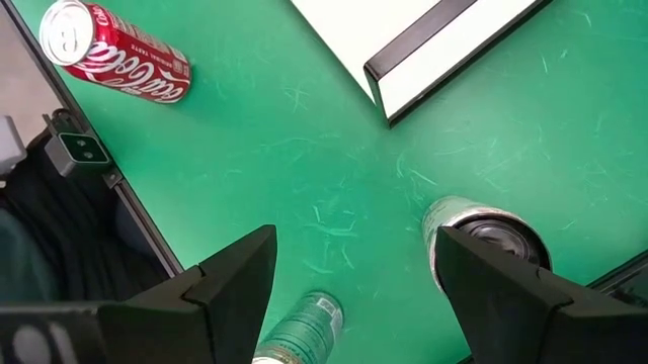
- In the picture, would the green can seen at (300, 340) be moved right or left to get to the red can seen at (104, 51)?
- Left.
- Does pushing the gripper 30 cm ahead make its fingertips overshoot the red can seen at (104, 51)?
- Yes.
- which way does the green can seen at (300, 340) move in the image to get to the red can seen at (104, 51), up or down?
- Up.
